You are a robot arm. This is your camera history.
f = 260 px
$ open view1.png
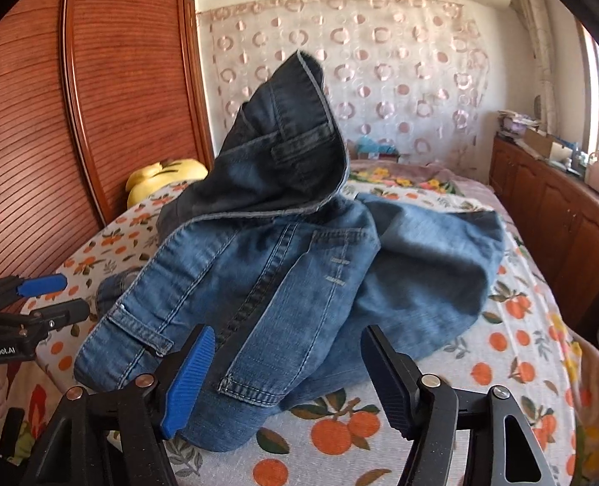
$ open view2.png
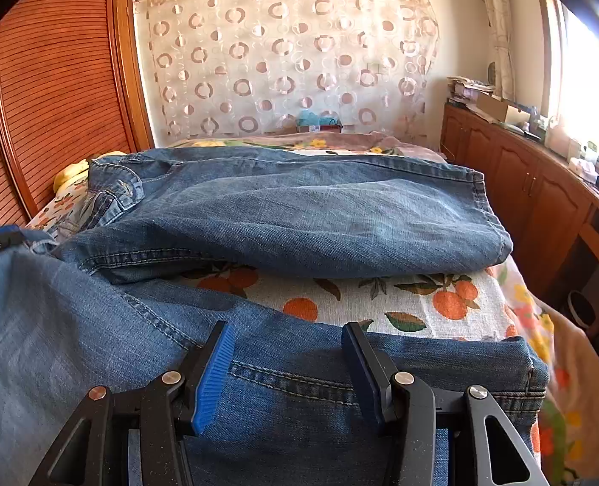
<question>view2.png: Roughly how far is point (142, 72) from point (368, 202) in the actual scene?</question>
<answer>Just about 240.9 cm.</answer>
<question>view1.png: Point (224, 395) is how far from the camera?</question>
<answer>That's 13.1 cm.</answer>
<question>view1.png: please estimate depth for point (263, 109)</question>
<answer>Point (263, 109) sits about 19.4 cm away.</answer>
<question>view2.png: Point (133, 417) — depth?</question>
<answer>It's 5.7 cm away.</answer>
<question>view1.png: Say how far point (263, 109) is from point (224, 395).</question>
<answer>Roughly 20.4 cm in a straight line.</answer>
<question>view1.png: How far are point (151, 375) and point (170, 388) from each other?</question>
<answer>Close to 1.0 cm.</answer>
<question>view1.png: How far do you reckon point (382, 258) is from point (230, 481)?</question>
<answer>20.7 cm or so.</answer>
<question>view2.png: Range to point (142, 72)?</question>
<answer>Somewhere near 162.5 cm.</answer>
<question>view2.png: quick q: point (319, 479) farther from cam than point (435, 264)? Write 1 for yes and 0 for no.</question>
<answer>0</answer>
